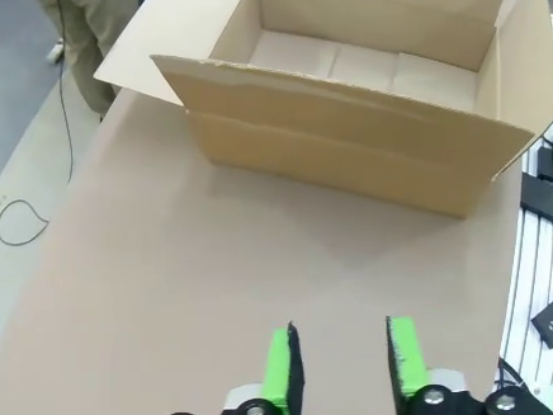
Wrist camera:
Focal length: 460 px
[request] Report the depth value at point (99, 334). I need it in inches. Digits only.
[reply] 20.2
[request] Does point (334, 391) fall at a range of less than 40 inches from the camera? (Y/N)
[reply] Y
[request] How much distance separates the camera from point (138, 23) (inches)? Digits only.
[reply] 21.3
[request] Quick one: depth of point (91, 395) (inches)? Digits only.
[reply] 19.0
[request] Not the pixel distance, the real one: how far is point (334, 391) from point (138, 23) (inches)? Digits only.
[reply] 19.8
